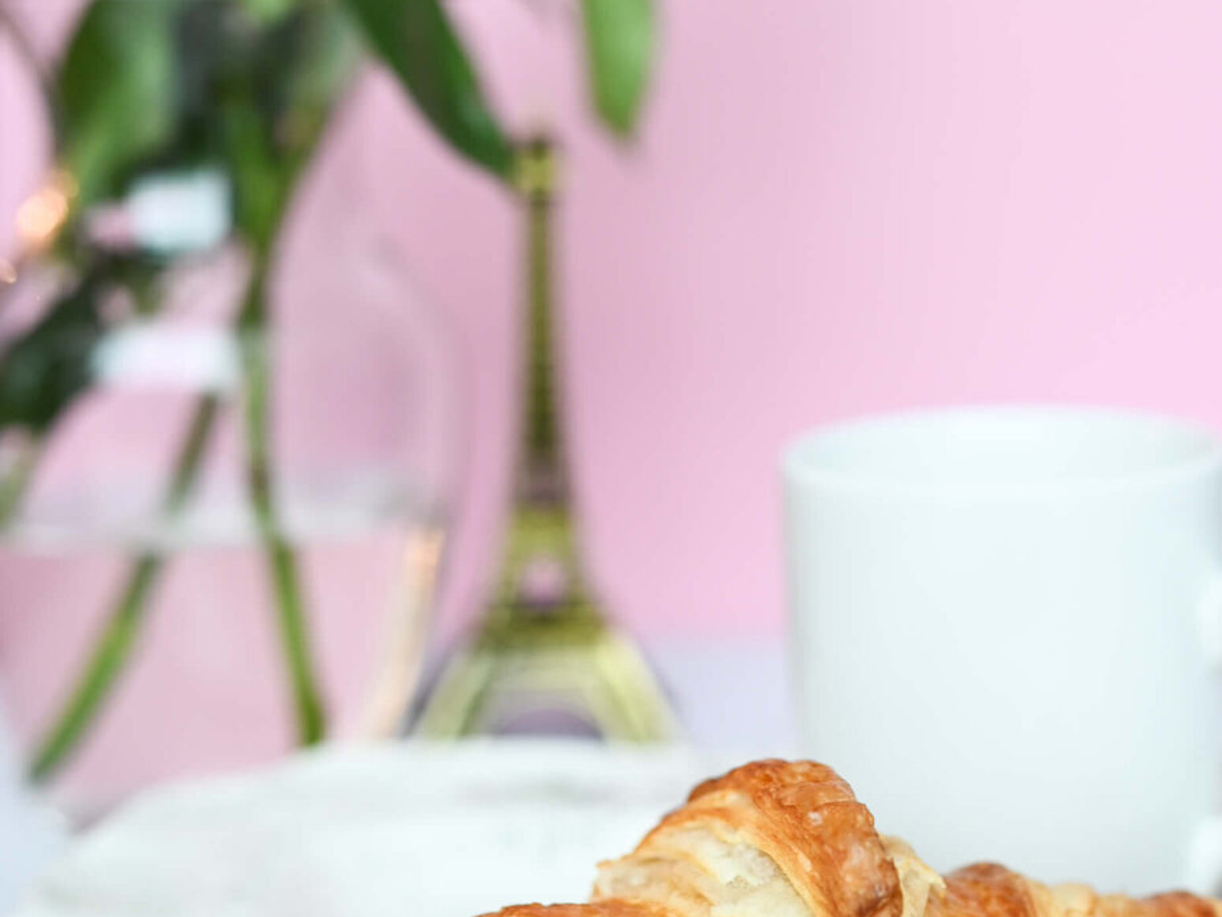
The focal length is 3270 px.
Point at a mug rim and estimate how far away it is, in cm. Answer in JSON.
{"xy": [1005, 482], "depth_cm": 58.1}
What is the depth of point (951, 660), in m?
0.54
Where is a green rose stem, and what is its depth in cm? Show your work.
Position in the image: (273, 524)
Edge pixels: (249, 286), (311, 744)
Size in pixels = sqrt((311 - 249)^2 + (744 - 286)^2) = 462 px
Actual size: about 9.6 cm
Distance from the camera = focal length * actual size / size in pixels = 3270 * 9.6 / 462 = 67.9 cm
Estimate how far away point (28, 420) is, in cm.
66.3
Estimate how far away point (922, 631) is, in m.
0.54
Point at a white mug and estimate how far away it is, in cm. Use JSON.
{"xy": [1041, 637], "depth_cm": 53.7}
